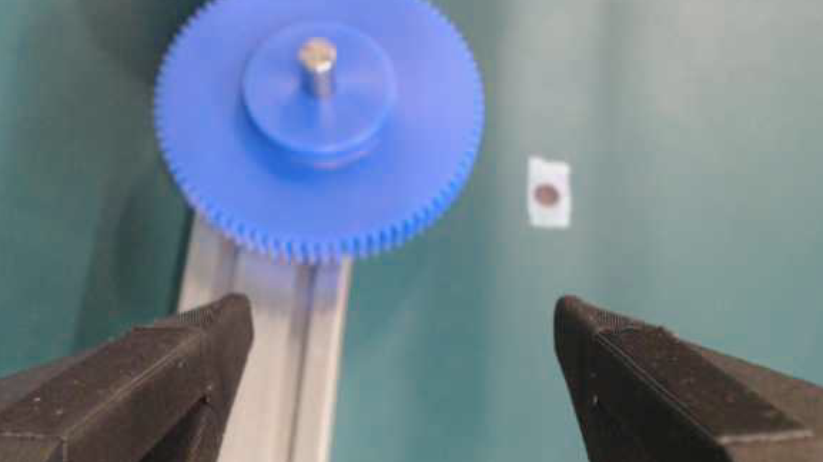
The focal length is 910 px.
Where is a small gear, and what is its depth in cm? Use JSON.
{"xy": [318, 94], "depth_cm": 32.6}
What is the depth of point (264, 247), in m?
0.329
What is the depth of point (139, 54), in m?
0.410
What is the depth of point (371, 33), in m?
0.350
